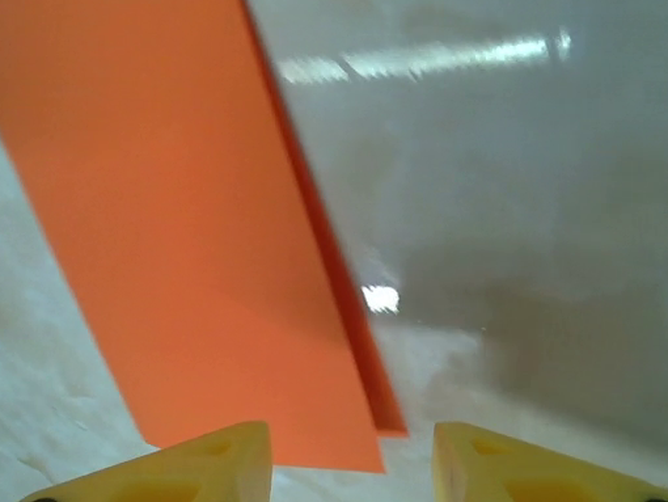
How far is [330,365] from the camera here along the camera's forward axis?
0.394 feet

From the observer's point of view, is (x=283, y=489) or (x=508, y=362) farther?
(x=283, y=489)

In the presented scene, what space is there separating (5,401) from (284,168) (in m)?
0.190

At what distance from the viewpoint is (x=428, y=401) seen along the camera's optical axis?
4.34 inches

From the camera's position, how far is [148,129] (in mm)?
121

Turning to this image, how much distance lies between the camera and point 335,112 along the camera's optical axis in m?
0.096

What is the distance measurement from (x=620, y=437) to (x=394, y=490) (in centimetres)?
5.6

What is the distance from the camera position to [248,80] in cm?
10.3

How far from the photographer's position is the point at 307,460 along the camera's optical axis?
0.137 meters

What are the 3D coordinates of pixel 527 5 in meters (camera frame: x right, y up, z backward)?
(0.029, 0.036, -0.075)

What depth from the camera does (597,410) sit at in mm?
92

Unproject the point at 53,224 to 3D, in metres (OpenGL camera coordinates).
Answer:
(-0.084, 0.008, -0.155)

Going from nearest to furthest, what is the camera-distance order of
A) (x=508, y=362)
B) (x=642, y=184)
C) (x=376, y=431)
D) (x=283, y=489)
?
(x=642, y=184), (x=508, y=362), (x=376, y=431), (x=283, y=489)

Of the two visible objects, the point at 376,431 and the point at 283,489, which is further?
the point at 283,489

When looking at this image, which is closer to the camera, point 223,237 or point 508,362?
point 508,362

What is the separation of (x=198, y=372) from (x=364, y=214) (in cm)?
7.5

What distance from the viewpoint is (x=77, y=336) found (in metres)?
0.172

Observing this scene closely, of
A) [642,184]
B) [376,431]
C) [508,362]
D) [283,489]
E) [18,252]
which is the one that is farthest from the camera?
[18,252]

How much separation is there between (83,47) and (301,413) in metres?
0.103

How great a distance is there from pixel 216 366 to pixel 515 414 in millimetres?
79

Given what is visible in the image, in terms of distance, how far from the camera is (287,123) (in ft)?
0.337

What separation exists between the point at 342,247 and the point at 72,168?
0.272ft

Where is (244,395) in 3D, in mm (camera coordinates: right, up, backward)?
(-24, -39, -140)
